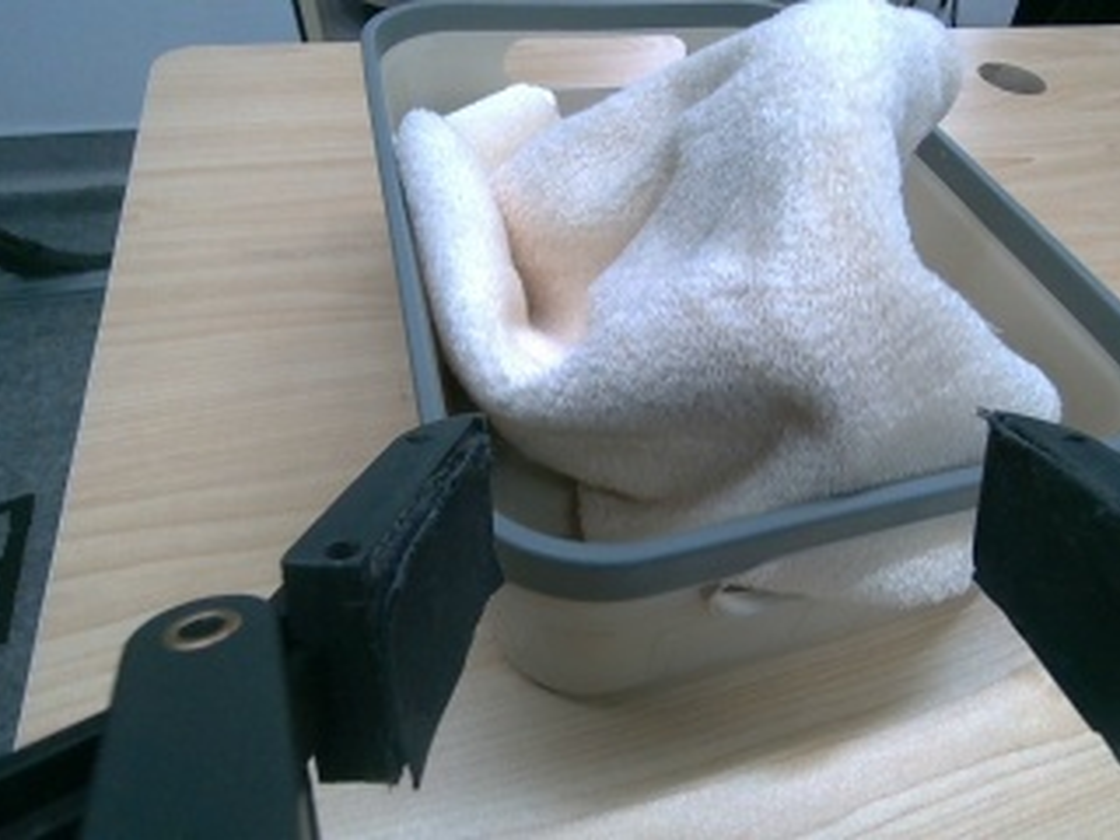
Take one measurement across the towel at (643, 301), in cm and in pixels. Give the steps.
True size: about 10.7 cm
Edges: (447, 357), (908, 227)
Size in the image = sqrt((908 - 447)^2 + (357 - 227)^2) = 479 px
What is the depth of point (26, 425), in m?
0.97
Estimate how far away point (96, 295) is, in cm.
112.9
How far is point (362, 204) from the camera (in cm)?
35.8
